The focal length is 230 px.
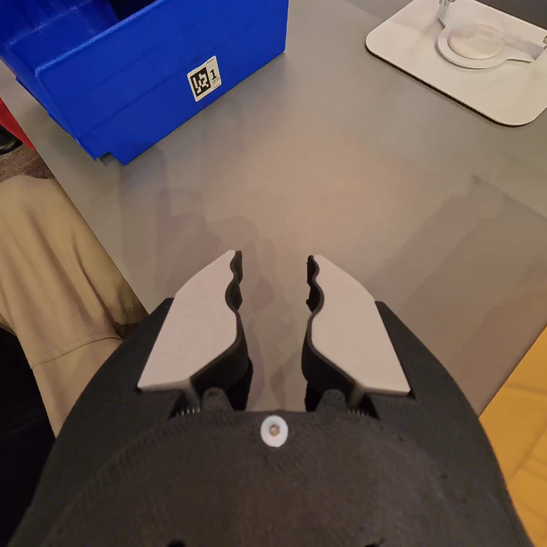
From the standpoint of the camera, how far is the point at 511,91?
0.864 ft

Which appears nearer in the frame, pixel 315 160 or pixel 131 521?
pixel 131 521

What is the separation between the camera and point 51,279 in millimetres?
239

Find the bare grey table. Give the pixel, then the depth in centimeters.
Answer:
(296, 177), 25.1 centimeters

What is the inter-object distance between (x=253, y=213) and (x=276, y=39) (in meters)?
0.24

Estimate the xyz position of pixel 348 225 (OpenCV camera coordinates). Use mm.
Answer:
(75, -48, 229)

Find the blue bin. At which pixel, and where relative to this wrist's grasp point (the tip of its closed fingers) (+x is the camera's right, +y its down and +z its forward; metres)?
(133, 74), offset (-0.127, -0.170, 0.064)

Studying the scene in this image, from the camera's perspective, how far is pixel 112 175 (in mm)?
266

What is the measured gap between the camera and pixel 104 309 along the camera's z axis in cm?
27.1

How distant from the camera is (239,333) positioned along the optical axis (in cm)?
7.6

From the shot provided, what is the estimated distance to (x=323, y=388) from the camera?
72 millimetres

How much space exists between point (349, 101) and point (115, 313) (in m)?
0.38

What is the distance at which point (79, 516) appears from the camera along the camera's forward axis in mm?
38

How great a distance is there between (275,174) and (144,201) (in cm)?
14.7

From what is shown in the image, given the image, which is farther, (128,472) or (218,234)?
(218,234)

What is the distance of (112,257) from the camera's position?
23.3cm

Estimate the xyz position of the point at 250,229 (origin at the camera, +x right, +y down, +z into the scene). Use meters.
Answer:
(-0.024, -0.045, 0.235)

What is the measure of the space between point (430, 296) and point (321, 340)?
17.8 centimetres

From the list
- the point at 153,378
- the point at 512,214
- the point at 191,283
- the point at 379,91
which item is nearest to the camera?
the point at 153,378
